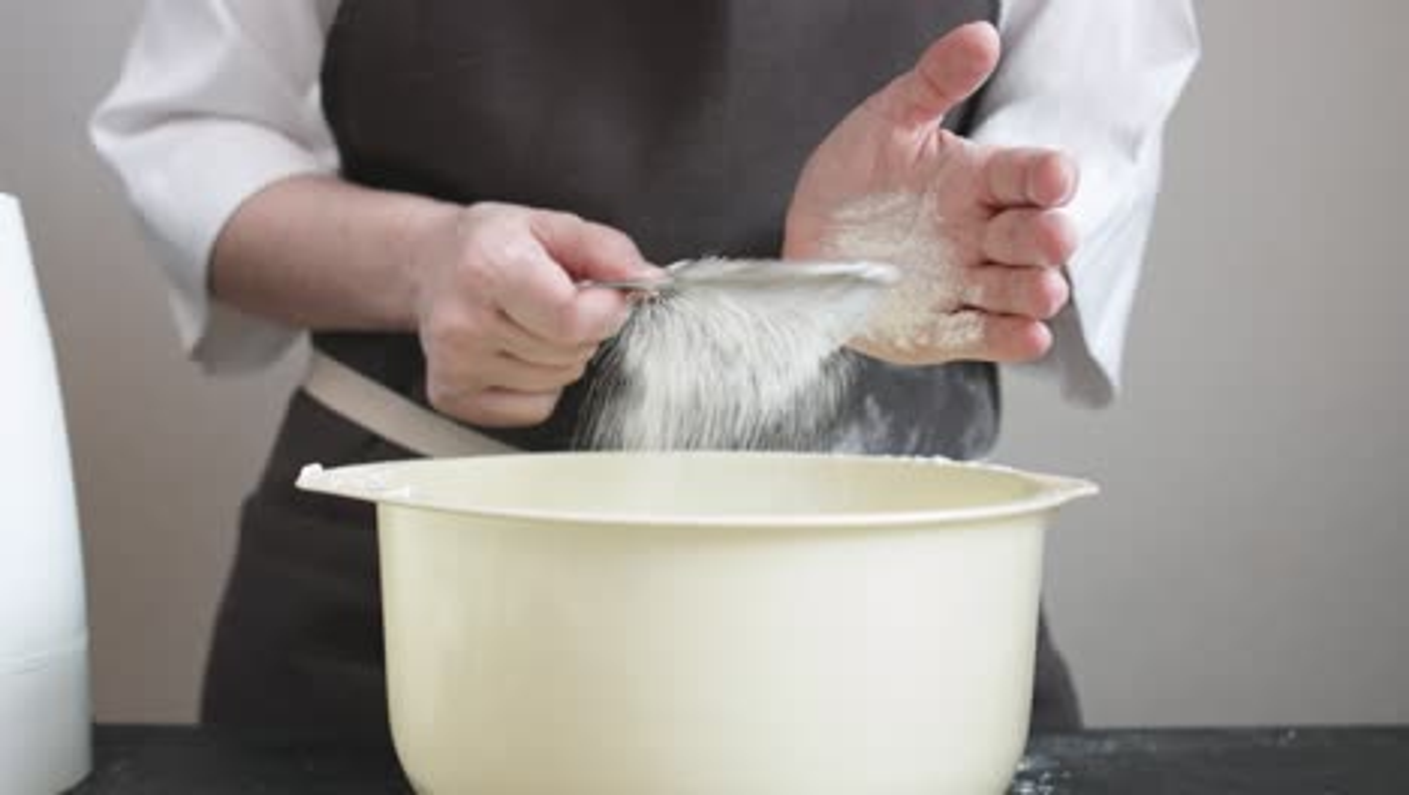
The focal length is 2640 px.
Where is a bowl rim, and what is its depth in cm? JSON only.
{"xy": [401, 495], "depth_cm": 101.0}
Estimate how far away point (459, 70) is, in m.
1.423
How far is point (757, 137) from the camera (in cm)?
141.6
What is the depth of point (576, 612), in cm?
96.7
